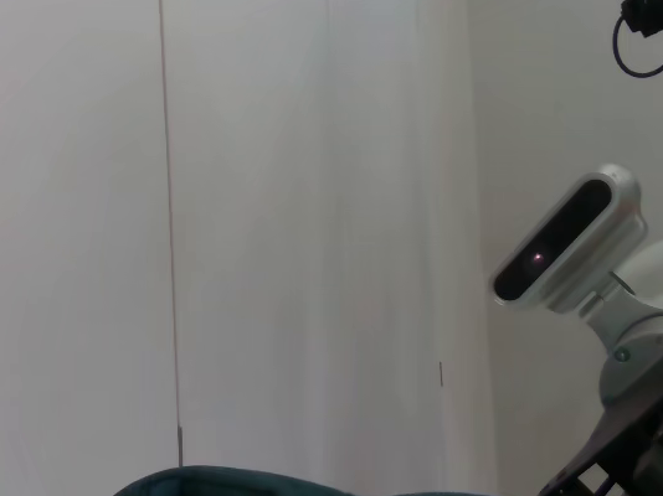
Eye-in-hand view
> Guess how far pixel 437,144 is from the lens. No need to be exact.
1.4 meters.
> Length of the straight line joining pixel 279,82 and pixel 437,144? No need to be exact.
0.6 meters.
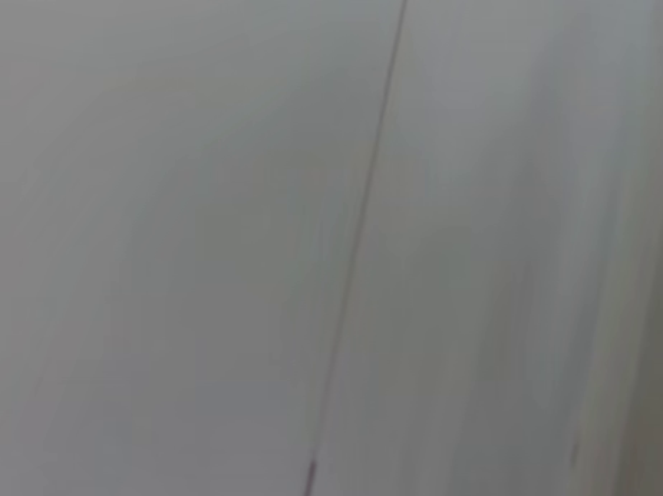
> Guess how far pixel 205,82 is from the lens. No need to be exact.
0.5 meters.
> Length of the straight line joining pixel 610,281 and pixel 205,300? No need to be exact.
1.0 meters.
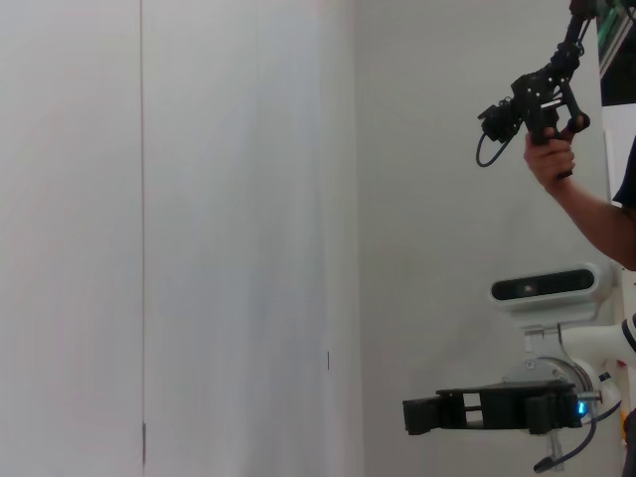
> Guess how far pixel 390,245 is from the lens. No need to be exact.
1.7 meters.
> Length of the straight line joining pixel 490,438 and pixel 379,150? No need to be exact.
0.9 meters.
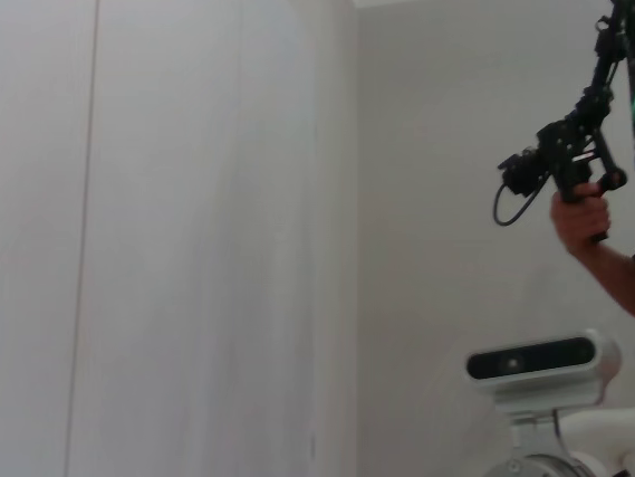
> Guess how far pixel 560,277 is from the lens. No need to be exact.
1.6 meters.
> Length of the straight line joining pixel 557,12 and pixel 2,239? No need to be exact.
1.6 meters.
